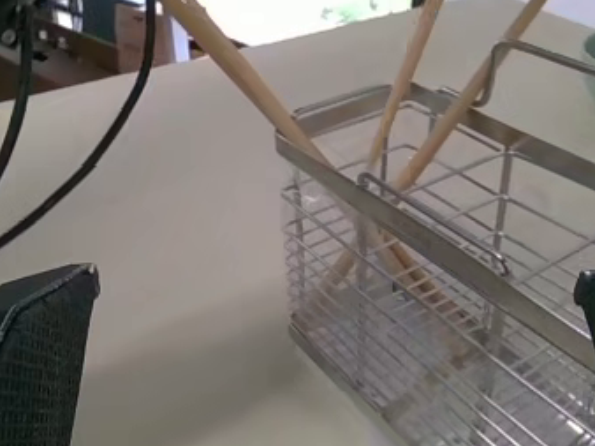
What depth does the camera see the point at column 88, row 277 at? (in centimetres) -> 9.8 cm
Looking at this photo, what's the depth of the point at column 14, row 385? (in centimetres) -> 6.9 cm
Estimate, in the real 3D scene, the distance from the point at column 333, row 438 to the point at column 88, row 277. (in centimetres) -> 26.4 cm
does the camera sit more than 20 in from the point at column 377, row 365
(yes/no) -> no
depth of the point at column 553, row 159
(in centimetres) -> 26.9 cm
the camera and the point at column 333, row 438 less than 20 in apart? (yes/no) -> yes
